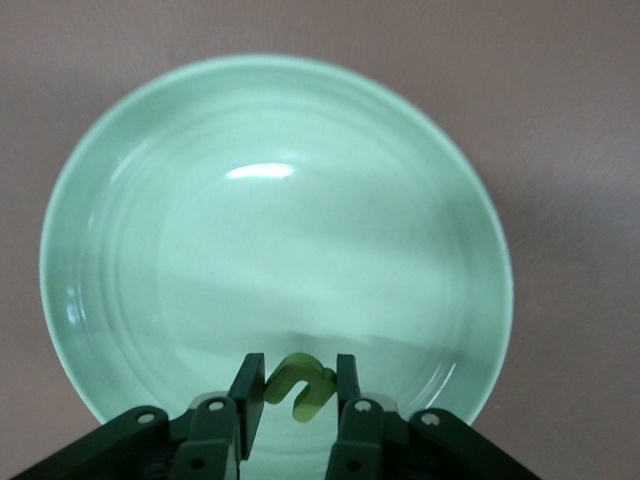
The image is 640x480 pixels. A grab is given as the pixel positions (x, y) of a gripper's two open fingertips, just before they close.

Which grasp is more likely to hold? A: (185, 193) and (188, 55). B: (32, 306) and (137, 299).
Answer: B

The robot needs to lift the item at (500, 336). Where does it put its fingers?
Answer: [[256, 39], [261, 137]]

